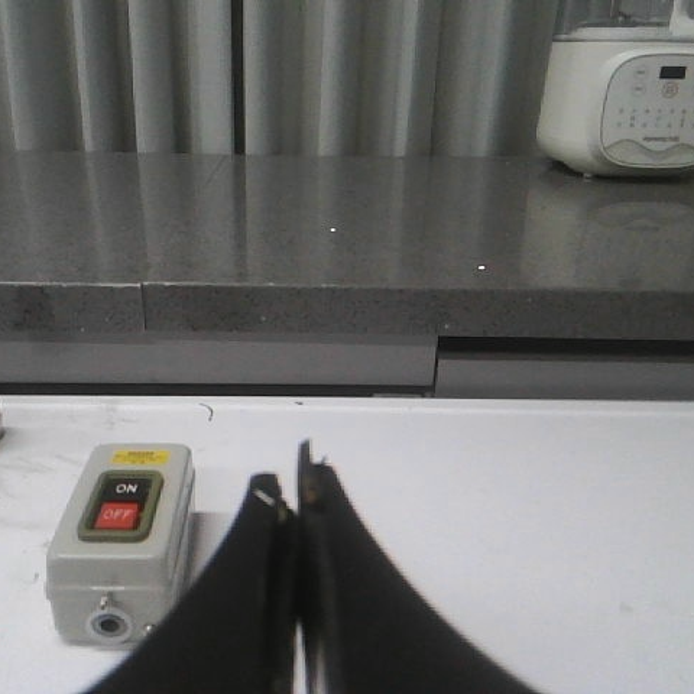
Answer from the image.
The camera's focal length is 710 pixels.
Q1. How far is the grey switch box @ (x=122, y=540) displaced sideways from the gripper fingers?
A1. 7.7 cm left

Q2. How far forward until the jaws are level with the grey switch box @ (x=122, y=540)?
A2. about 17.2 cm

